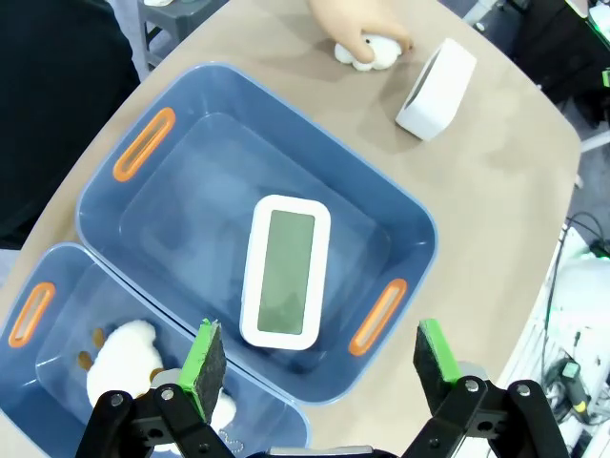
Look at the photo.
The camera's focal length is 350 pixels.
Depth check: is the point at (36, 299) in front of the point at (374, 27) from the camera's point of view? Yep
What is the distance between the camera and the point at (333, 31)? 32.2 centimeters from the camera.
Tell me which of the point at (562, 330) and the point at (332, 66) is more distant from the lens. The point at (562, 330) lies farther out.
Find the distance between the point at (117, 99) and the camera. The point at (117, 99) sits about 41.9 centimeters away.
Give me the range from the camera to the point at (53, 126). It's 31.9 centimeters away.
